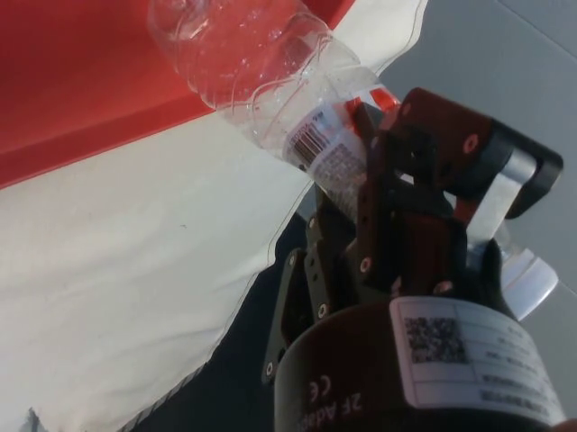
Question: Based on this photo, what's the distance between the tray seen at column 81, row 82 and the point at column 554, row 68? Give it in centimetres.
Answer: ~100.0 centimeters

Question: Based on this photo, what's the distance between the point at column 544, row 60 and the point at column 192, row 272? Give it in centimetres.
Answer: ~80.8 centimeters

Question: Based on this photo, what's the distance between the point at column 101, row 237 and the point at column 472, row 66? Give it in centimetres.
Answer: ~93.3 centimeters

